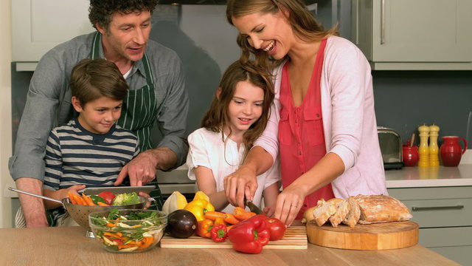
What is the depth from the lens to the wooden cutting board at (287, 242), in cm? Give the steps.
Opposite edges: (162, 238), (307, 237)
True size across the view ≈ 38.4 cm
Size in pixels = √((307 − 162)² + (238 − 237)²) = 145 px
Focal length ≈ 620 px
Depth = focal length × true size / size in pixels = 620 × 38.4 / 145 = 164.2 cm
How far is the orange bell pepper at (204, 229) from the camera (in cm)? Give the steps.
Opposite edges: (207, 219), (202, 237)
True size across the view ≈ 5.2 cm
Size in pixels = √((207 − 202)² + (237 − 219)²) = 19 px
Depth = focal length × true size / size in pixels = 620 × 5.2 / 19 = 169.7 cm
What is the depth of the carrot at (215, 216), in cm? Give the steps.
Opposite edges: (204, 216), (224, 215)
True size across the view ≈ 5.4 cm
Size in pixels = √((224 − 204)² + (216 − 215)²) = 20 px
Depth = focal length × true size / size in pixels = 620 × 5.4 / 20 = 167.4 cm
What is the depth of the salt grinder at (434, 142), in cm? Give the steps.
Opposite edges: (434, 124), (434, 166)
True size across the view ≈ 25.2 cm
Size in pixels = 166 − 124 = 42 px
Depth = focal length × true size / size in pixels = 620 × 25.2 / 42 = 372.0 cm
